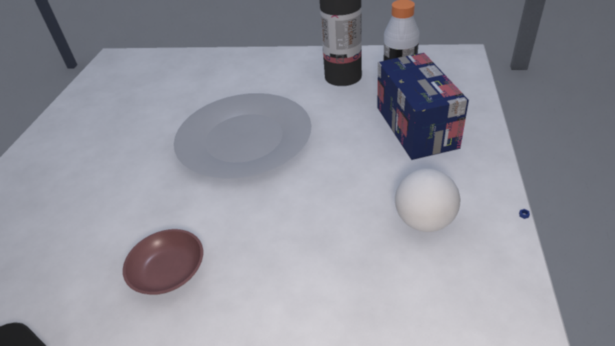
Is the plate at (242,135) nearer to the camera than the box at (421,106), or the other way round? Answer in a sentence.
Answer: The nearer one is the box.
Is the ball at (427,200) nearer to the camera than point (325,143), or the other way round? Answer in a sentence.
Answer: The nearer one is the ball at (427,200).
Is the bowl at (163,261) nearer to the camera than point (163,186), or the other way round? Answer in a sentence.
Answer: The nearer one is the bowl at (163,261).
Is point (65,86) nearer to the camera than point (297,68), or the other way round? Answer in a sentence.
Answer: The nearer one is point (297,68).
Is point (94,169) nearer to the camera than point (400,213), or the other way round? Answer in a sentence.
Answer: The nearer one is point (400,213).
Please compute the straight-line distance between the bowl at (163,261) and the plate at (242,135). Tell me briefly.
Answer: Roughly 222 millimetres.
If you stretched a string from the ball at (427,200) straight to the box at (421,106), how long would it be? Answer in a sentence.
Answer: My estimate is 136 millimetres.
